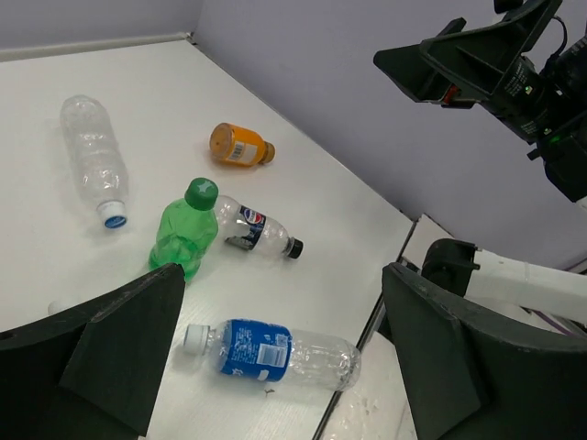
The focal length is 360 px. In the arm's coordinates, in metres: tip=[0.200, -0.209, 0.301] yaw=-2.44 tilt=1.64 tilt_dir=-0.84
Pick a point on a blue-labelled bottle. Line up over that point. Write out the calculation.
Blue-labelled bottle: pixel (275, 349)
Going straight down, the gripper lands at: (153, 432)
Offset right in the picture ≈ 0.100 m
Offset up in the picture ≈ 0.080 m
Picture right, in the arm's axes = (cos(yaw), sin(yaw)) = (cos(-2.44), sin(-2.44)) = (-0.764, -0.645)
Picture up, in the arm's axes = (-sin(yaw), cos(yaw)) = (0.645, -0.764)
Move = offset right * picture right + offset up * picture up = 0.100 * (-0.764, -0.645) + 0.080 * (0.645, -0.764) = (-0.025, -0.126) m
Target = tip + move = (0.200, -0.209) + (-0.025, -0.126) = (0.175, -0.335) m
Distance to move = sqrt((-0.025)^2 + (-0.126)^2) = 0.128 m
Lined up already (within 0.02 m)? 0.128 >= 0.02, so no
